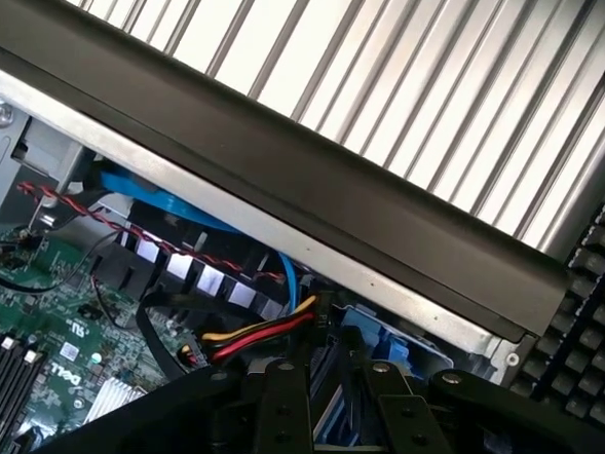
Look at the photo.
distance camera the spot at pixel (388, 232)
15.6 cm
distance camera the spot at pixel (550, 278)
15.8 cm
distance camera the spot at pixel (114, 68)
15.8 cm
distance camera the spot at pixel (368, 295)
15.9 cm
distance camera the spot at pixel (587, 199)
32.3 cm
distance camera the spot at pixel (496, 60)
32.9 cm
